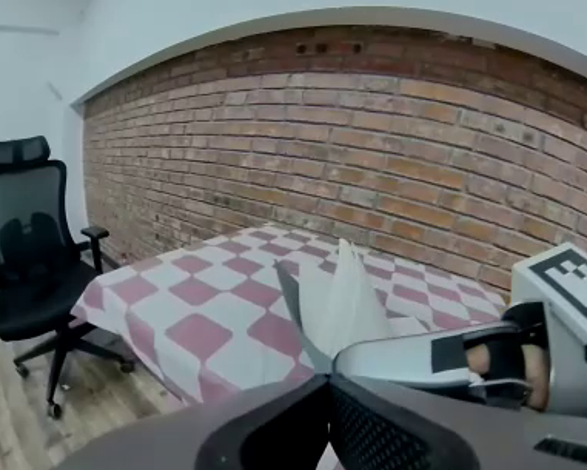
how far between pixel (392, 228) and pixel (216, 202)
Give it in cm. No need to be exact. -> 74
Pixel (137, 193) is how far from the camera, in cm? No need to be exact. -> 138
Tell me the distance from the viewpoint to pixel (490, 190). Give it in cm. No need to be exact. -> 51
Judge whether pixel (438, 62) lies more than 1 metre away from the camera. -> no
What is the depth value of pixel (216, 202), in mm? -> 1026
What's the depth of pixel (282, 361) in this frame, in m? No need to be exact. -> 0.27
